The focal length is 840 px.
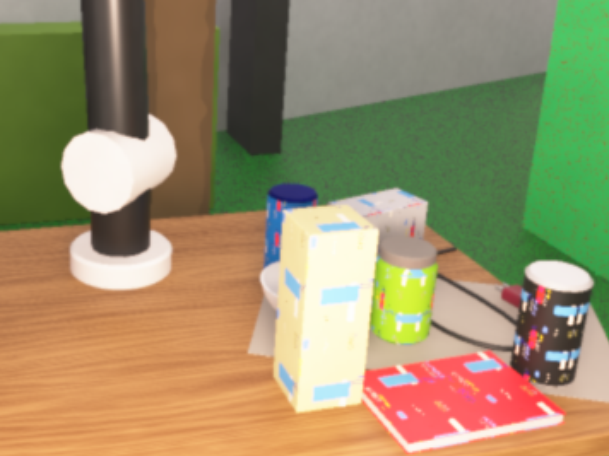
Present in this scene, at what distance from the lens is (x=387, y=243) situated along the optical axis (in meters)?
1.008

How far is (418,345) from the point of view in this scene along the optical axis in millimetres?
1022

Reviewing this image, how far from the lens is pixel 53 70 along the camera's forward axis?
275.0 cm

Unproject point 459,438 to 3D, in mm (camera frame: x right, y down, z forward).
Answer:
(144, 199, 858)

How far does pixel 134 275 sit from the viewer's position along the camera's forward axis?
42.44 inches

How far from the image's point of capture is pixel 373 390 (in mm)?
907

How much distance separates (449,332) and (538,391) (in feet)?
0.460

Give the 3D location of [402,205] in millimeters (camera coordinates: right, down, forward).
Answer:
(134, -33, 1215)

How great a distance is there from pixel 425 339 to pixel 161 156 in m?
0.394

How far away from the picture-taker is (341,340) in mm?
864

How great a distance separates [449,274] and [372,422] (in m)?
0.381

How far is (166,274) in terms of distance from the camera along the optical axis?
1.125 meters

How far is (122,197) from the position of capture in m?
1.031

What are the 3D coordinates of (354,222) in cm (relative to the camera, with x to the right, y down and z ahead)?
(4.7, -0.6, 84.0)

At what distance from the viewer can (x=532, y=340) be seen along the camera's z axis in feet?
3.115
